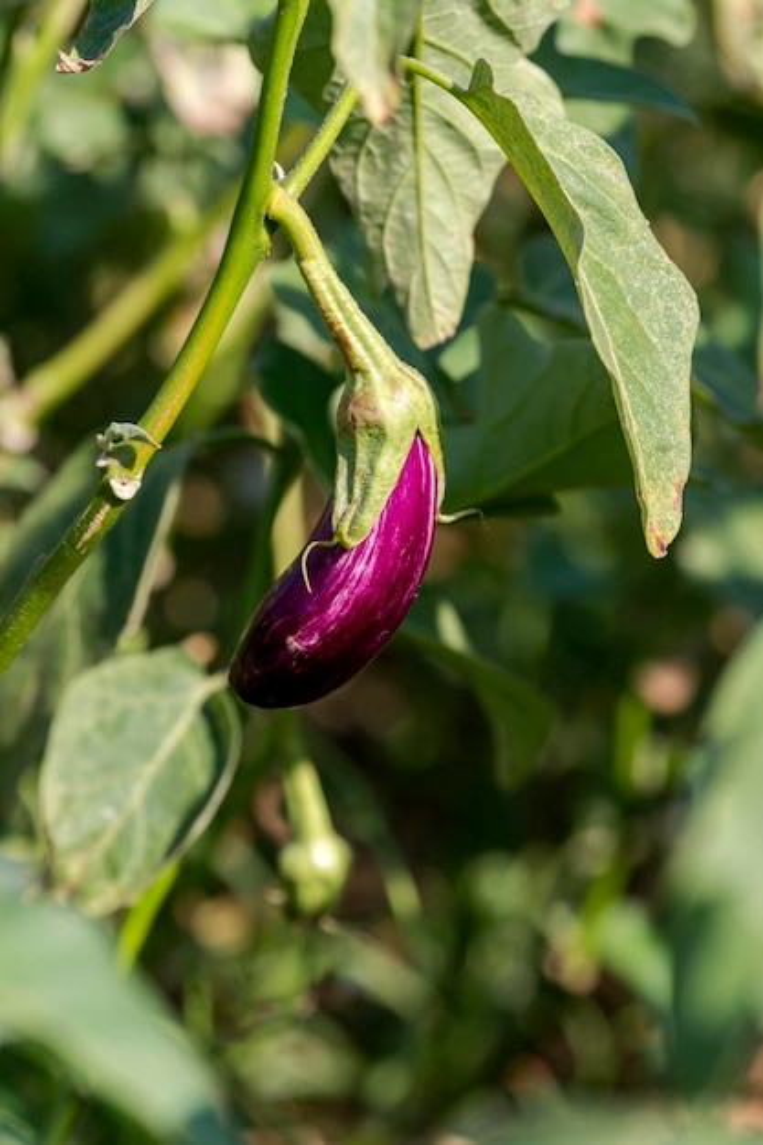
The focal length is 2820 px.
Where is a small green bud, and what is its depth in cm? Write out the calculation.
Location: (315, 873)
Opposite edges: (300, 915), (328, 834)
Apparent span = sqrt((328 - 300)**2 + (915 - 834)**2) = 86 px
Real span ~ 3.2 cm
Distance = focal length * real span / apparent span = 2820 * 3.2 / 86 = 104.9 cm
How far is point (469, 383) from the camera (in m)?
1.021
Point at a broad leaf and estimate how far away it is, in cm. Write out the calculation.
Location: (610, 286)
Opposite edges: (482, 63), (679, 524)
Apparent span = sqrt((679 - 482)**2 + (524 - 63)**2) = 501 px
Real span ~ 13.7 cm
Distance = focal length * real span / apparent span = 2820 * 13.7 / 501 = 77.1 cm
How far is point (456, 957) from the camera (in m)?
1.471
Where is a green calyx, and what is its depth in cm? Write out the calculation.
Location: (366, 392)
Opposite edges: (279, 187), (370, 531)
Apparent span = sqrt((370 - 279)**2 + (531 - 187)**2) = 356 px
Real span ~ 9.8 cm
Distance = focal length * real span / apparent span = 2820 * 9.8 / 356 = 77.6 cm
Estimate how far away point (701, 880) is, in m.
0.658
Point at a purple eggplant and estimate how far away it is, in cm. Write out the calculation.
Location: (341, 599)
Opposite edges: (253, 701), (436, 470)
Apparent span = sqrt((436 - 253)**2 + (701 - 470)**2) = 295 px
Real span ~ 8.2 cm
Distance = focal length * real span / apparent span = 2820 * 8.2 / 295 = 78.4 cm
